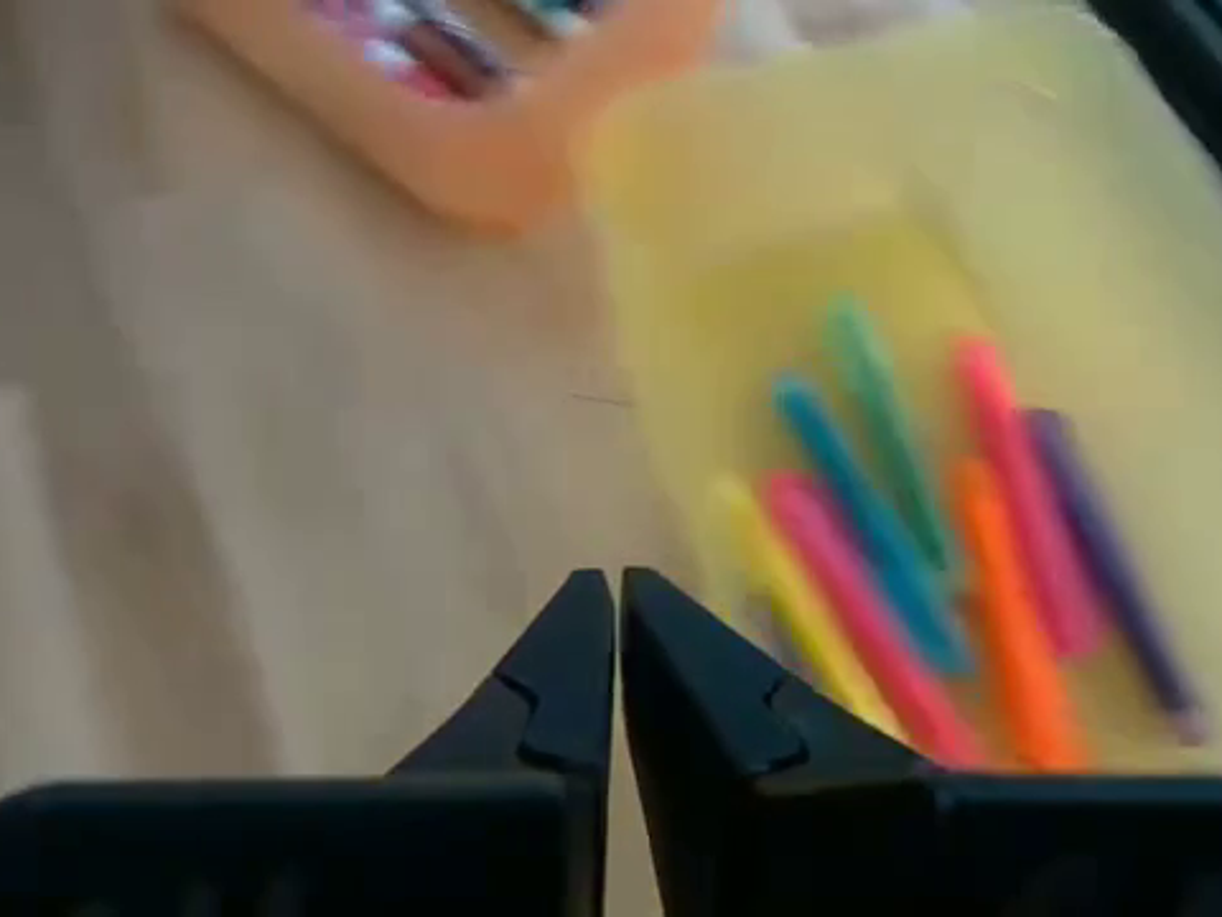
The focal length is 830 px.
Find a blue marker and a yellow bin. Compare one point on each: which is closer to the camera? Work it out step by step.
Blue marker: at (897, 564), depth ~ 20.1 cm
Yellow bin: at (948, 169), depth ~ 22.7 cm
Comparison: 20.1 < 22.7
Closer to the camera: blue marker
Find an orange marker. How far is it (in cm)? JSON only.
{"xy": [1039, 711], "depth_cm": 19.0}
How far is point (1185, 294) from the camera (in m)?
0.228
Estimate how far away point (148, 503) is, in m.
0.224
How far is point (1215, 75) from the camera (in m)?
0.244
